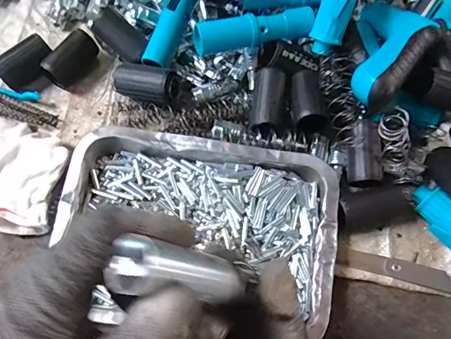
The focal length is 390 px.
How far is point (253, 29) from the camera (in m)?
0.374
